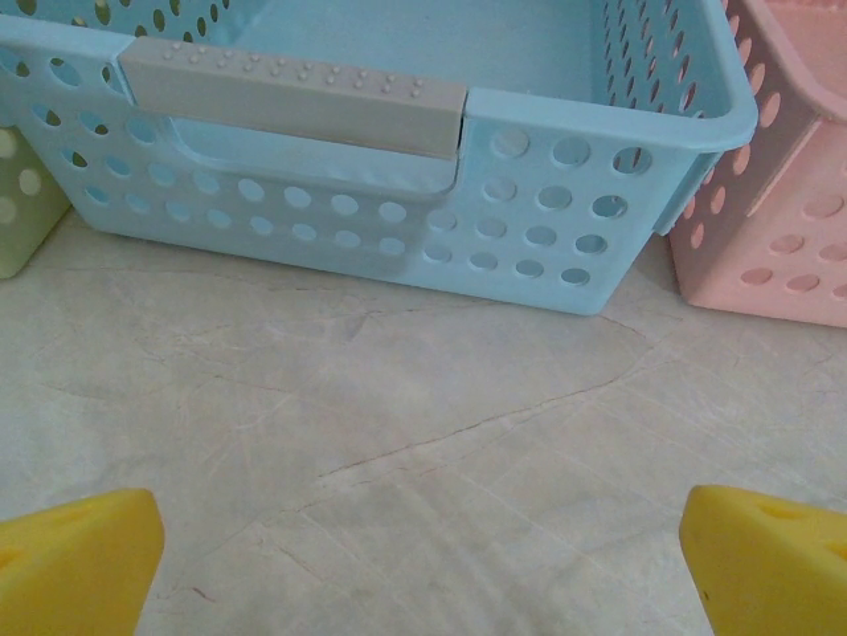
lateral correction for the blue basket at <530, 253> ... Right.
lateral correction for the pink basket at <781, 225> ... Right.
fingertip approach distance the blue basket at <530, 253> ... 0.08 metres.
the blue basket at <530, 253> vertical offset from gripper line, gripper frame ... 0.02 metres up.
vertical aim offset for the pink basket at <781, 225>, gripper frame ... 0.03 metres up.
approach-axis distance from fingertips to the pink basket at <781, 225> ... 0.07 metres.
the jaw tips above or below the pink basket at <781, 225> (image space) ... Below.
